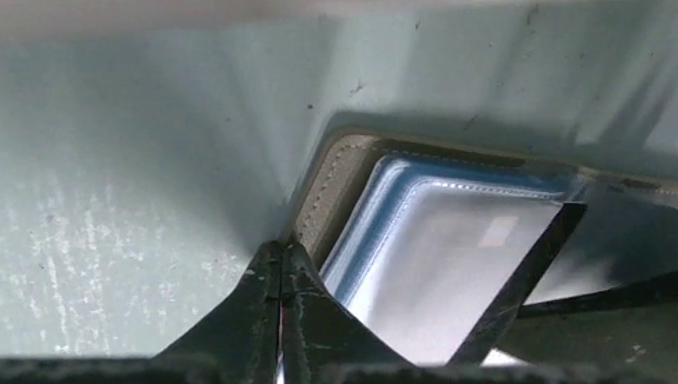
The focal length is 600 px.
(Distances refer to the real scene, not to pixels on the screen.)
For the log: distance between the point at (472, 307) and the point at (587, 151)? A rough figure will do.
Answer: 2in
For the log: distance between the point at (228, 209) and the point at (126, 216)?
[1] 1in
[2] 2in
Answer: [1] 1in
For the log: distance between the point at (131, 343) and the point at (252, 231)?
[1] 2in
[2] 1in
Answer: [1] 2in
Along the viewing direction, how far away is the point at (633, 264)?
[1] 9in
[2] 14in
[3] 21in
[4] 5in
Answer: [1] 9in
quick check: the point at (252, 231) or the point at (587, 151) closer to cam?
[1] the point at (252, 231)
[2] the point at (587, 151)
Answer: [1] the point at (252, 231)
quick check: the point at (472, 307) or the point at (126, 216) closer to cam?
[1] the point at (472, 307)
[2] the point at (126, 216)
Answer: [2] the point at (126, 216)
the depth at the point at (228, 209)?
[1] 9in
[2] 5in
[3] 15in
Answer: [2] 5in
